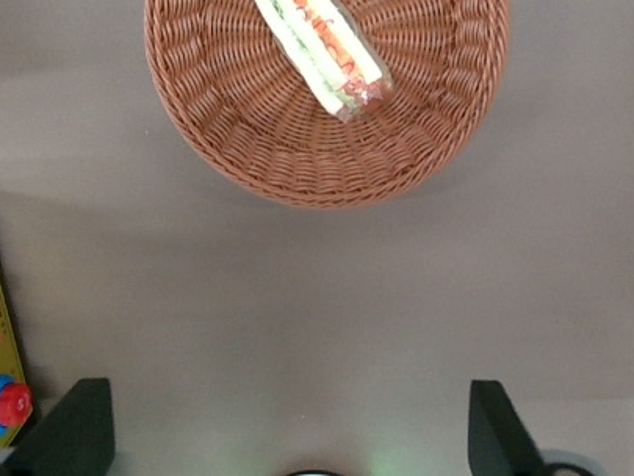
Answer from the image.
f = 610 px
Query: Along the hand's own axes, what displacement gets it to the round reddish-brown wicker basket seen at column 212, row 118 in inches? Answer in JSON. Positive means right and down and forward.
Result: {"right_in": -3.9, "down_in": -2.2, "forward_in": 15.2}
Query: Based on the hand-eye camera, up or down to aim at the sandwich seen at column 321, row 33? Answer in JSON.
Result: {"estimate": "up"}
Query: How far forward along the gripper's axis does the sandwich seen at column 321, row 33 sit relative to the gripper's fingertips in inches? Answer in JSON.
Result: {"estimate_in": 12.0}
